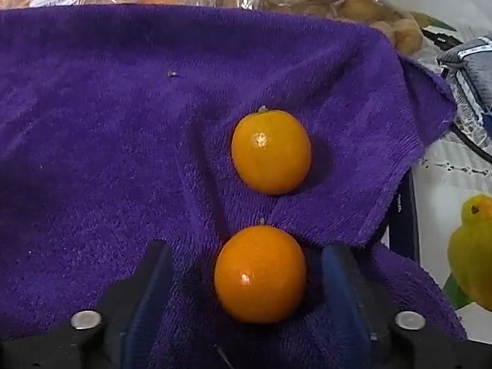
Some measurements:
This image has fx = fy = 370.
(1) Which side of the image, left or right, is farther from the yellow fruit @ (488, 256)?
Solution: Left.
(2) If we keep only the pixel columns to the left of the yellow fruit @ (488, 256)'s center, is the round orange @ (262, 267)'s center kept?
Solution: Yes.
